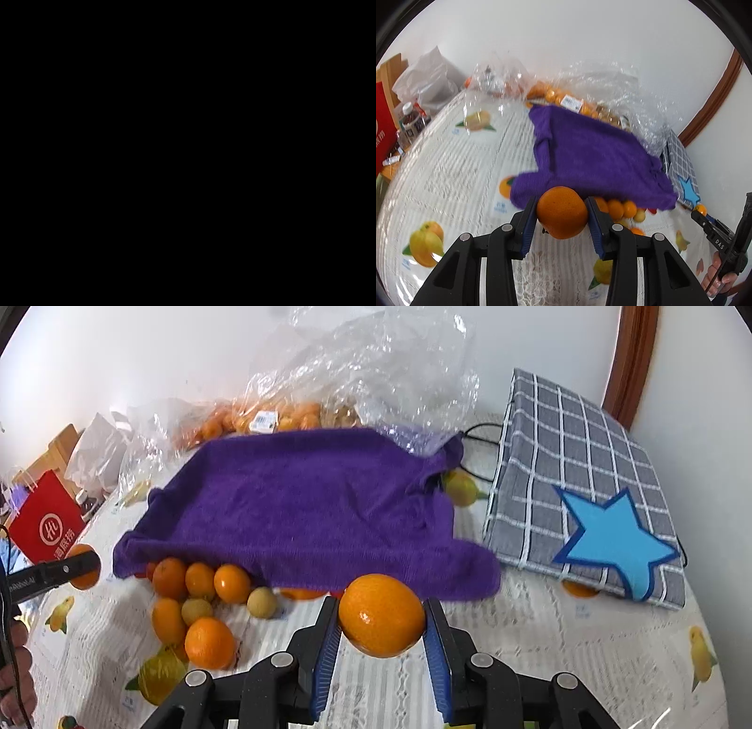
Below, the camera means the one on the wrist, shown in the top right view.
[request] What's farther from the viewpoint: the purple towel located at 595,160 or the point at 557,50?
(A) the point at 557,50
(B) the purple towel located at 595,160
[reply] A
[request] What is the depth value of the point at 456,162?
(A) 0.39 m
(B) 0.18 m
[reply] B
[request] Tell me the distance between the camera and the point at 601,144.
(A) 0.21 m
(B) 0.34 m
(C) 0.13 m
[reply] B
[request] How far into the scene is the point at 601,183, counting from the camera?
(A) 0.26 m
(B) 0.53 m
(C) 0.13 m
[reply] A
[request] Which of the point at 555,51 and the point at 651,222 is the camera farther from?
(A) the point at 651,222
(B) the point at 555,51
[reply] B
